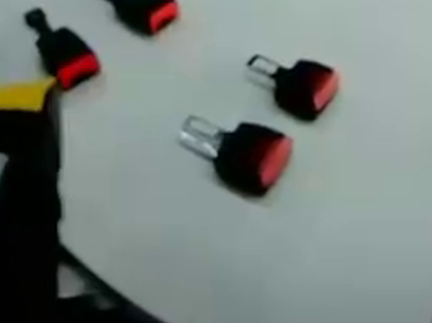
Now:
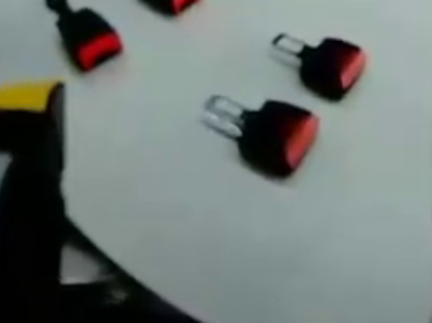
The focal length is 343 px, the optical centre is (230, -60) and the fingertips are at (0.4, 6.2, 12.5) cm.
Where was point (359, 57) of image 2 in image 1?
[333, 79]
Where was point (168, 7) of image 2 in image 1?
[144, 27]
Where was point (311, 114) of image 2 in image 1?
[284, 136]
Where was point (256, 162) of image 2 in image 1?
[232, 181]
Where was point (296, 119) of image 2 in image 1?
[270, 140]
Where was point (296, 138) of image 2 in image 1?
[270, 159]
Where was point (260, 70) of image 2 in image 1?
[235, 91]
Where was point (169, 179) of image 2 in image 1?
[147, 197]
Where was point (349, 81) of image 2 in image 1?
[323, 103]
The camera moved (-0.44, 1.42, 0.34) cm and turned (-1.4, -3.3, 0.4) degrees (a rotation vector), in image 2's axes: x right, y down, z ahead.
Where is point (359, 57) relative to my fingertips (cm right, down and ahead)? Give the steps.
In image 1: (333, 79)
Lens distortion: too large to triangulate
Estimated depth ≈ 27.3 cm
Right of the camera ≈ 11.3 cm
Down from the camera ≈ 10.2 cm
Offset = (right, down, depth) - fingertips = (11.3, 10.2, 27.3) - (0.4, 6.2, 12.5) = (10.9, 4.0, 14.8) cm
Is that point where the fingertips would close? no
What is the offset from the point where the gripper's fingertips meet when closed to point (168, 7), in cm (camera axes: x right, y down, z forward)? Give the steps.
In image 1: (144, 27)
Lens distortion: too large to triangulate
Estimated depth ≈ 36.8 cm
Right of the camera ≈ -6.9 cm
Down from the camera ≈ 7.3 cm
Offset = (right, down, depth) - fingertips = (-6.9, 7.3, 36.8) - (0.4, 6.2, 12.5) = (-7.3, 1.1, 24.3) cm
Is that point where the fingertips would close? no
